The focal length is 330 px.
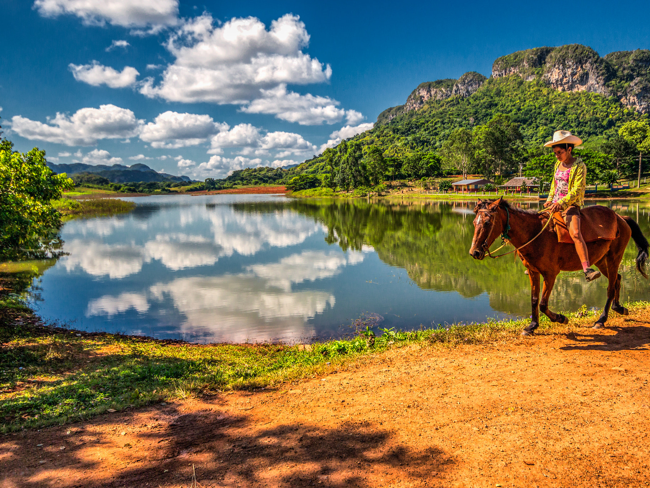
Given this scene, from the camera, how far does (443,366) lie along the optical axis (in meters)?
5.99

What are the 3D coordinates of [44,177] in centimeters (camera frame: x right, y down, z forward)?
(-1043, -245, 1259)

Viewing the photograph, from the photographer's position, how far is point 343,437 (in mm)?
4054

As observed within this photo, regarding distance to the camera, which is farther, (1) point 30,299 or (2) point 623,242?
(1) point 30,299

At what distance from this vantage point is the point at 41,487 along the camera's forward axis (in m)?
3.35

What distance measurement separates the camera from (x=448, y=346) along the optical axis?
22.8ft

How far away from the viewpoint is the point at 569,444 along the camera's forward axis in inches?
142

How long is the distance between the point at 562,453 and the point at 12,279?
22416 mm

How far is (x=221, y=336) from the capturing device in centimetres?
1062

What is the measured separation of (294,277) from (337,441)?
42.6ft

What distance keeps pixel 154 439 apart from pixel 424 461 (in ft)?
10.9

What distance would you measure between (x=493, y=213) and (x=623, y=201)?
60.3 metres

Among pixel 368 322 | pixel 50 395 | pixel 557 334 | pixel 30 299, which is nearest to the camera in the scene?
pixel 50 395

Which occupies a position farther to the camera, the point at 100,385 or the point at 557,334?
the point at 557,334

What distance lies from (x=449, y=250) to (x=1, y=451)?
20638 mm

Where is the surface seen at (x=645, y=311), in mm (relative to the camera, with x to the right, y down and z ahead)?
(7735, 1642, 7938)

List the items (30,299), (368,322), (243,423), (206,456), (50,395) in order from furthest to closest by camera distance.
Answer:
(30,299), (368,322), (50,395), (243,423), (206,456)

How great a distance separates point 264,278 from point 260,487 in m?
13.9

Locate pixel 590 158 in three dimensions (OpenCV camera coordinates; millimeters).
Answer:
(56162, -17958, 69859)

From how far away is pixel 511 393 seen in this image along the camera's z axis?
15.7 ft

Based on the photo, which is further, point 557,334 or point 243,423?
point 557,334

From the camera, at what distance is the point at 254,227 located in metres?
37.8

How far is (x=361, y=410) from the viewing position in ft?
15.4
